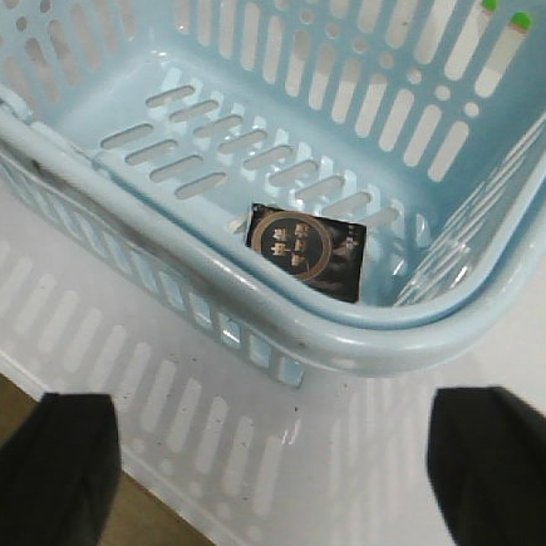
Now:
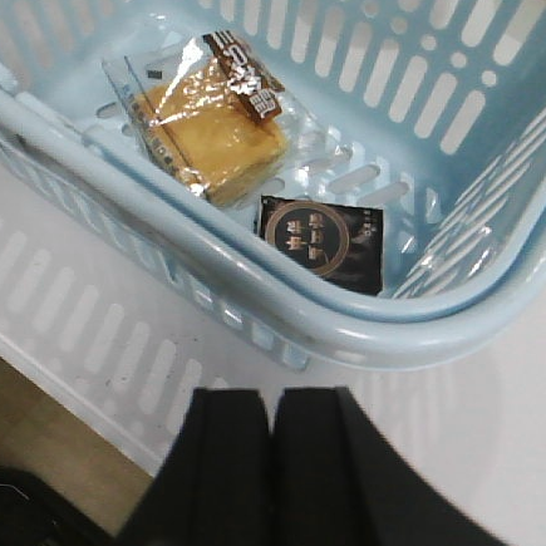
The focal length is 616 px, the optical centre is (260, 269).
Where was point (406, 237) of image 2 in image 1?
[397, 260]
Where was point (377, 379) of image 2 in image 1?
[371, 394]
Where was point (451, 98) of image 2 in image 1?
[436, 129]
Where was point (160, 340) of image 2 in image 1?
[160, 360]
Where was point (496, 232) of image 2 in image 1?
[474, 250]
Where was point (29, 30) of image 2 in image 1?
[38, 67]
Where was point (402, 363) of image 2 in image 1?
[387, 368]
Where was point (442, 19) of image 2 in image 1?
[426, 54]
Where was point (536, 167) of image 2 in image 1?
[511, 189]
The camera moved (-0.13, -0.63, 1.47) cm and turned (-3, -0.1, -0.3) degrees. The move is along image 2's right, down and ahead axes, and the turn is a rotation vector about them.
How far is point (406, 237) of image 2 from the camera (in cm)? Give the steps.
Match in image 1: (397, 260)
Lens distortion: small
Without the rotation = (397, 260) rotated by (3, 0.1, 0.3) degrees = (399, 228)
Shift in y = 228 - 237 = -9 px, too small to triangulate
Depth ≈ 38.9 cm
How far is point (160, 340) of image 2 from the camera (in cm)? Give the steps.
Match in image 1: (160, 360)
Lens distortion: small
Without the rotation = (160, 360) rotated by (3, 0.1, 0.3) degrees = (161, 327)
Shift in y = 327 - 340 = -13 px
Pixels from centre = 327 - 269 = 58 px
Depth = (focal length · move down - pixels from centre · move ahead) / shift = (616 · (-0.63) - 58 · 1.47) / (-13) = (-388.08 - 85.26) / (-13) = -473.34 / (-13) = 36.4 cm
